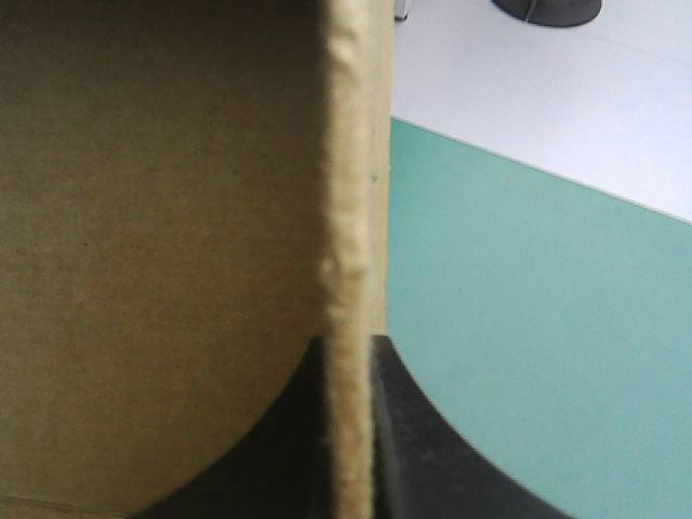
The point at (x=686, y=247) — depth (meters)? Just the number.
0.633

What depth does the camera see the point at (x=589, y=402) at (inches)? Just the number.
20.3

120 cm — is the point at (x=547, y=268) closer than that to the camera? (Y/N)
Y.

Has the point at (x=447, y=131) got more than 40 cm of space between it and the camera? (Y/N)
Y.

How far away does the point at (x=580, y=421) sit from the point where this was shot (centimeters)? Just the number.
50.4

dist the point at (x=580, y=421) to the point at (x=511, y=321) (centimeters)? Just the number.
11.1

